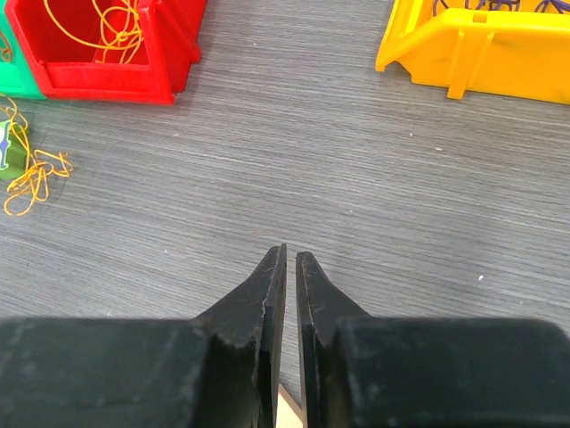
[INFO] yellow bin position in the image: (523,53)
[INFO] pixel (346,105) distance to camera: 290 millimeters
